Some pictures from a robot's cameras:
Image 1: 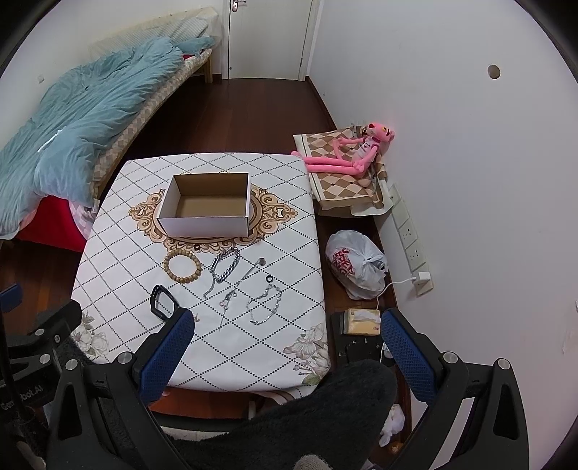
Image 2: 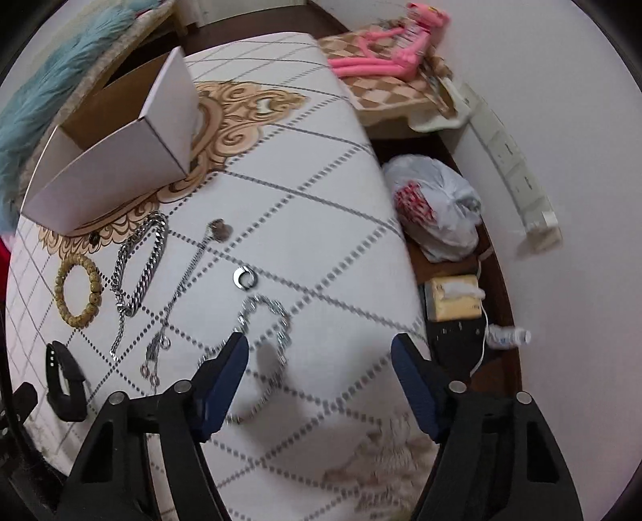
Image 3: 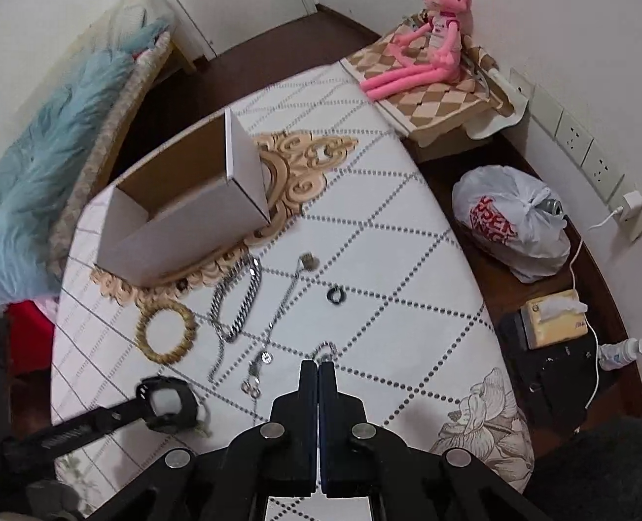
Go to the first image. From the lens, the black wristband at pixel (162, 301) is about 369mm away.
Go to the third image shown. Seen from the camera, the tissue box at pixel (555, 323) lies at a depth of 448mm.
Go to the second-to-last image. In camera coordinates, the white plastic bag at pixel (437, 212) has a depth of 451mm.
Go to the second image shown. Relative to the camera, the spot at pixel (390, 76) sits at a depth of 508mm.
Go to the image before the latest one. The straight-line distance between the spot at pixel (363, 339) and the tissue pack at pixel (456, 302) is 456mm.
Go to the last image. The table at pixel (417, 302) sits 209mm from the camera.
